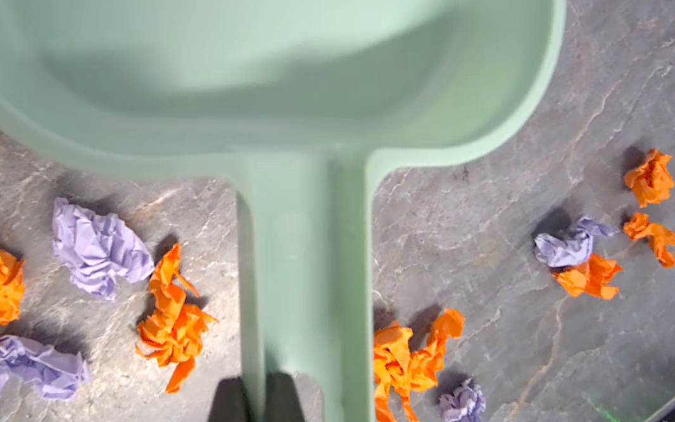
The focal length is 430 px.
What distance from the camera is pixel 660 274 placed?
0.37 metres

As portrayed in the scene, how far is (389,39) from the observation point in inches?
4.93

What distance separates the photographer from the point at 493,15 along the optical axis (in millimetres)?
123

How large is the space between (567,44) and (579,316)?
167 mm

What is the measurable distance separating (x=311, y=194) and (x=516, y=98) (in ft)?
0.18

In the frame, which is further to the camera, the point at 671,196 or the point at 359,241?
the point at 671,196

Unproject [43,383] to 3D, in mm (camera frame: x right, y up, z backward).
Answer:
(-118, -66, -159)

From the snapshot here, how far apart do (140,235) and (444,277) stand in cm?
17.3

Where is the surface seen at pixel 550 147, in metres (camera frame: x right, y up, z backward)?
(0.123, 0.038, -0.287)

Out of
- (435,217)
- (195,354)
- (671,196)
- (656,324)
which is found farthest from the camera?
(656,324)

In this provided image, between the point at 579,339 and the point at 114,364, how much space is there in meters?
0.30

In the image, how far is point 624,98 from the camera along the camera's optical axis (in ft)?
1.01

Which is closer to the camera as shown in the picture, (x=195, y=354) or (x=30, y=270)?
(x=30, y=270)

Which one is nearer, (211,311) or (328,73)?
(328,73)

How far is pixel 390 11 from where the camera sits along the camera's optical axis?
0.408 ft

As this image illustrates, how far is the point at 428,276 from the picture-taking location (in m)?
0.26

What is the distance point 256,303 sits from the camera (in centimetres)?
8.6

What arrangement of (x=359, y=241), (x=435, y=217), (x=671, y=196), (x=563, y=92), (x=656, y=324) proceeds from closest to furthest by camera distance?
1. (x=359, y=241)
2. (x=435, y=217)
3. (x=563, y=92)
4. (x=671, y=196)
5. (x=656, y=324)

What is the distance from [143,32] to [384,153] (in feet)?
0.21

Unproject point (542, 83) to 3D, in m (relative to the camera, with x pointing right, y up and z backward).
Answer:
(0.047, 0.029, -0.111)

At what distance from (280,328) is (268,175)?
0.102 feet

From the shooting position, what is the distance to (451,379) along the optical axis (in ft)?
0.95

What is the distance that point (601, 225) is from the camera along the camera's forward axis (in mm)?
297
